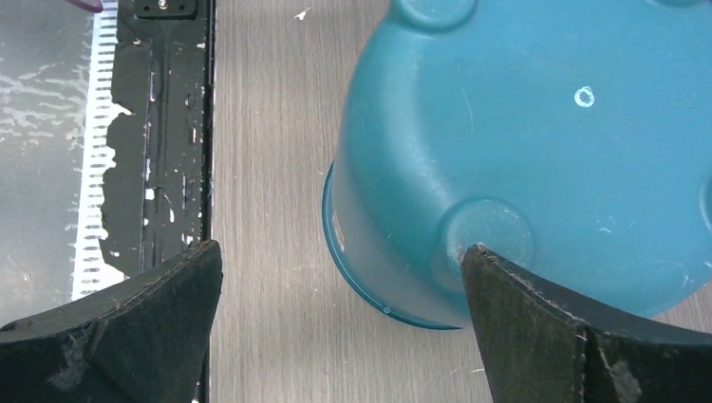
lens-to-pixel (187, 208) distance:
425 mm
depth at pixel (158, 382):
99 mm
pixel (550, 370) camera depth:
86 mm
